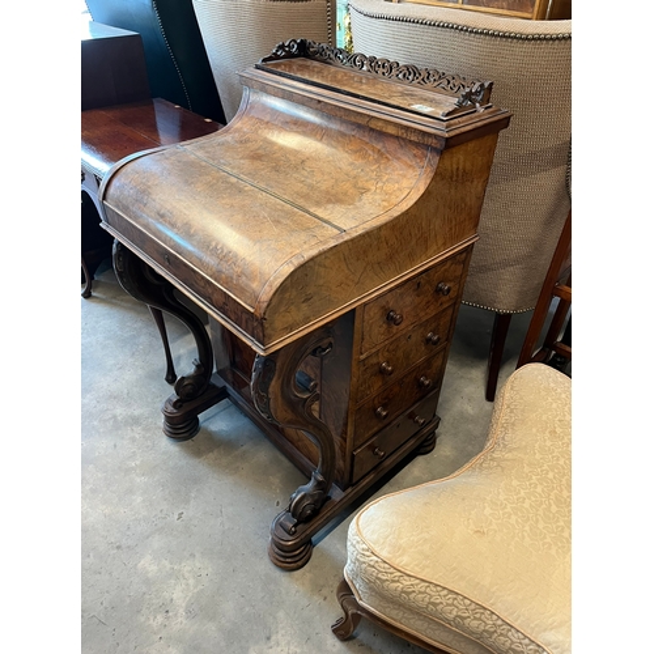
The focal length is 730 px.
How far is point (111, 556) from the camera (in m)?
1.856
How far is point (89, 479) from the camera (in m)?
2.054
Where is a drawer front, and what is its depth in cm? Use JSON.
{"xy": [411, 302], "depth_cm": 160.7}
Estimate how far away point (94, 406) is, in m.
2.283
